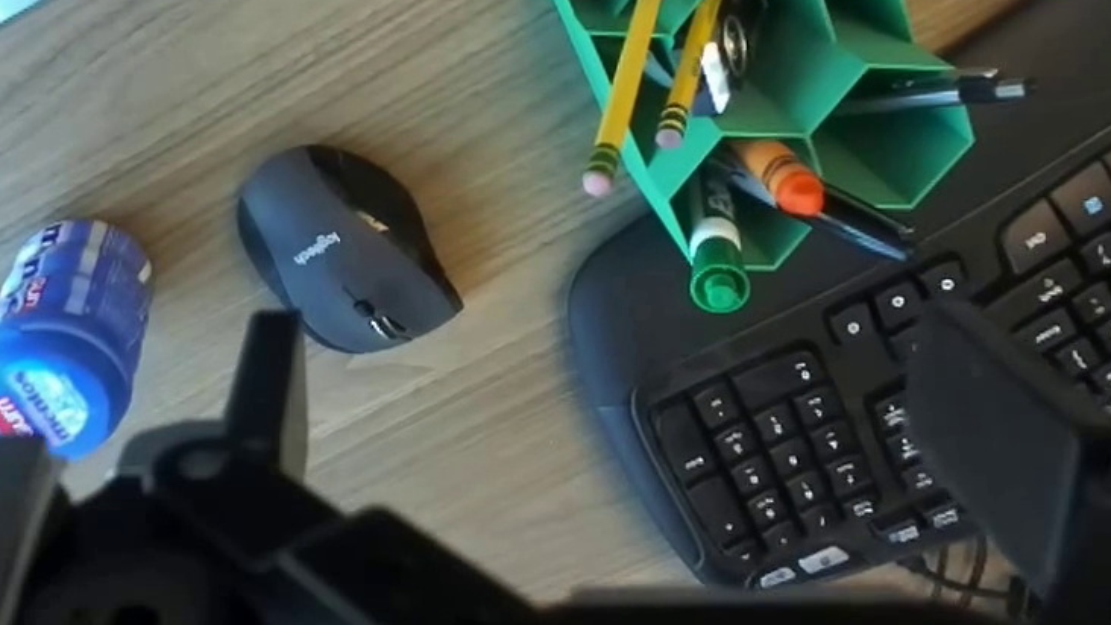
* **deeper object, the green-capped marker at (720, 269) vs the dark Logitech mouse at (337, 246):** dark Logitech mouse
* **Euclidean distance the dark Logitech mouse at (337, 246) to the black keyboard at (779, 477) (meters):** 0.225
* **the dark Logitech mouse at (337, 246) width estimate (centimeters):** 6.9
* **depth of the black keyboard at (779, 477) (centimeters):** 49.4
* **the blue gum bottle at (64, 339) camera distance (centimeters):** 38.3
